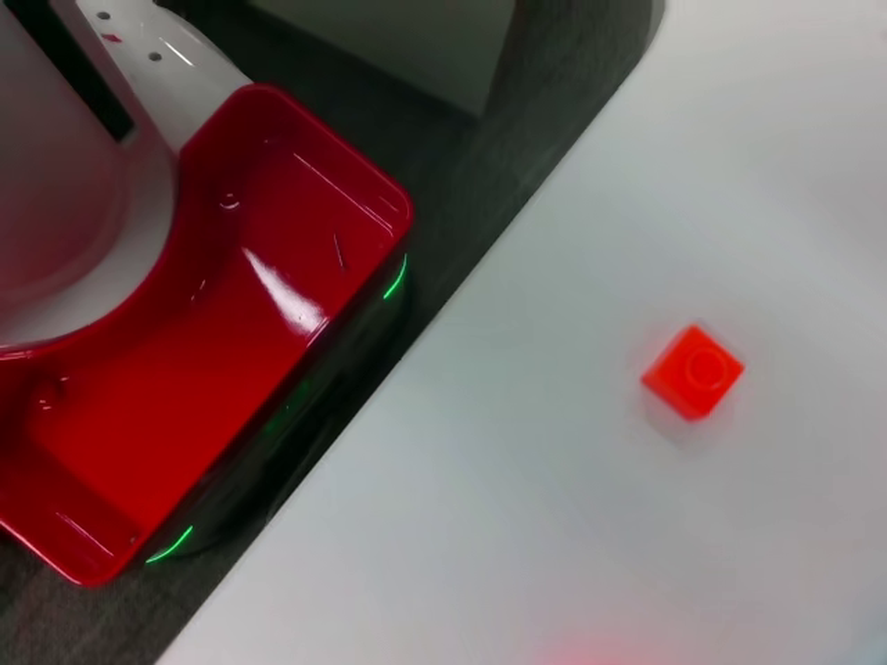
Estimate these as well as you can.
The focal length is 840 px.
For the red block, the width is 1.6 cm.
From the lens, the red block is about 18.8 cm away.
